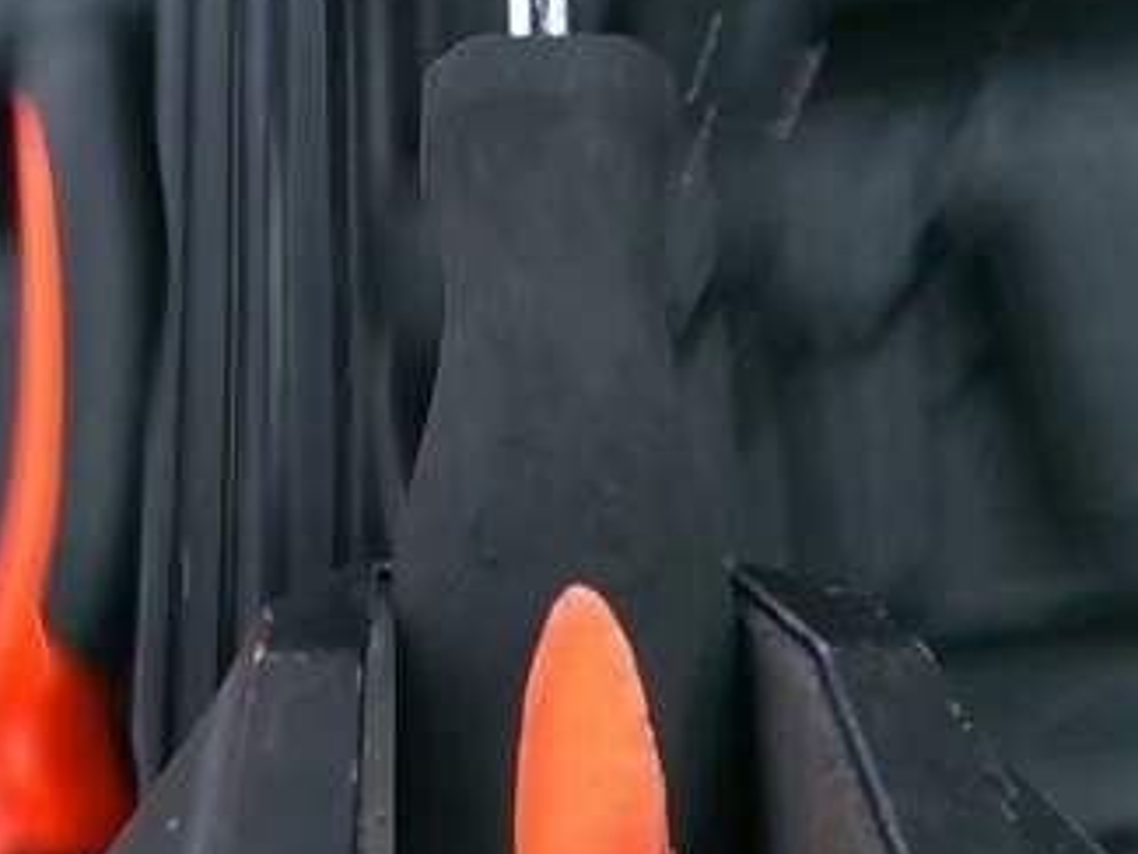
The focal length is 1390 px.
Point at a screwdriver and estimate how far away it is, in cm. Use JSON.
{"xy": [576, 852], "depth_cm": 7.6}
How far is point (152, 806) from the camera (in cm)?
7.0
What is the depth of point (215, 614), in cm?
12.8
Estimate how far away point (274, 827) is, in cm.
6.6
